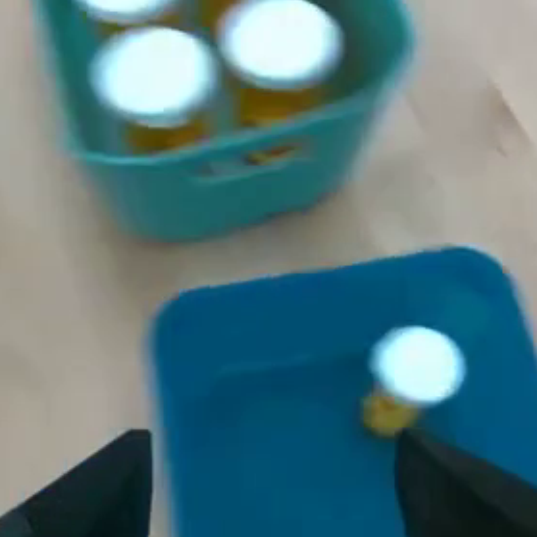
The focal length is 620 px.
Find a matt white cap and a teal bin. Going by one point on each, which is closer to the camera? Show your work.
Matt white cap: pixel (416, 355), depth ≈ 20.5 cm
Teal bin: pixel (185, 195), depth ≈ 25.3 cm
Comparison: 20.5 < 25.3
Closer: matt white cap
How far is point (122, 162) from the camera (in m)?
0.224
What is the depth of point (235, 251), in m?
0.296
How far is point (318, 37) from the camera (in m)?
0.251
